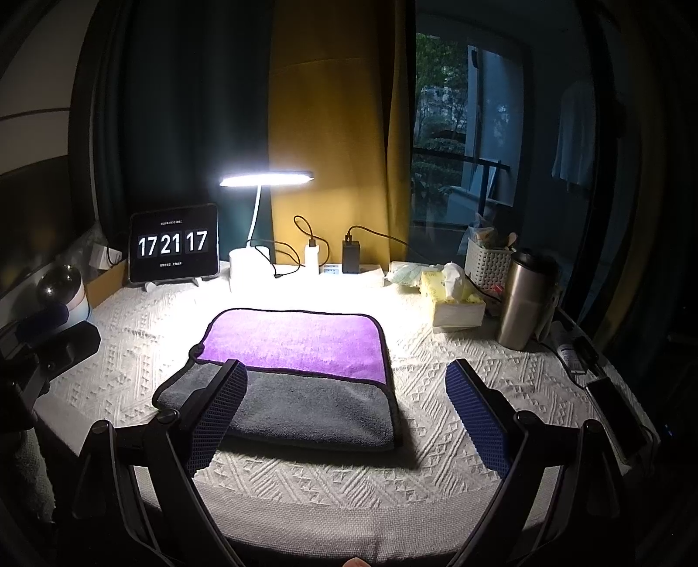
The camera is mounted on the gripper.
**Please tell me the depth of the point at (251, 280) as seen from the camera. Give it in millimetres.**
582mm

**Please tell me the depth of the point at (505, 340) as seen from the camera. Give it in millimetres.**
401mm

**Please tell me the depth of the point at (151, 279) as seen from the camera. Give it in millimetres.**
534mm

**Please tell me the depth of the point at (566, 346) as seen from the camera. Give it in millimetres.**
354mm

**Please tell me the depth of the point at (138, 251) as seen from the camera. Give it in millimetres.**
520mm

**Please tell me the depth of the point at (363, 451) as seen from the camera. Give it in millimetres.**
246mm

**Now find how far the point at (363, 451) is from the point at (151, 279). Give it in millimetres.**
604mm

